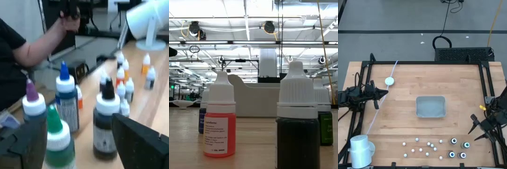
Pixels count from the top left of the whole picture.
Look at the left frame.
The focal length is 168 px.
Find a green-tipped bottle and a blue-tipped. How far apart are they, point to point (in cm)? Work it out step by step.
Green-tipped bottle: pixel (58, 142), depth ≈ 15.4 cm
Blue-tipped: pixel (66, 100), depth ≈ 24.9 cm
Offset in the image plane ≈ 3.3 cm
Depth offset = 24.9 - 15.4 = 9.5 cm
Distance = √(offset in the image plane² + depth offset²) = √(3.3² + 9.5²) = 10.1 cm
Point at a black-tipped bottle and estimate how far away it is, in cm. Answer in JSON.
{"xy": [106, 126], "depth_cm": 20.1}
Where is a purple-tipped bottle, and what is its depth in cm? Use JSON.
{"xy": [33, 103], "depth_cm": 20.2}
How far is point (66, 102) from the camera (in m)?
0.250
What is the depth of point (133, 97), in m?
0.359
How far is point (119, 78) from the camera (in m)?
0.385
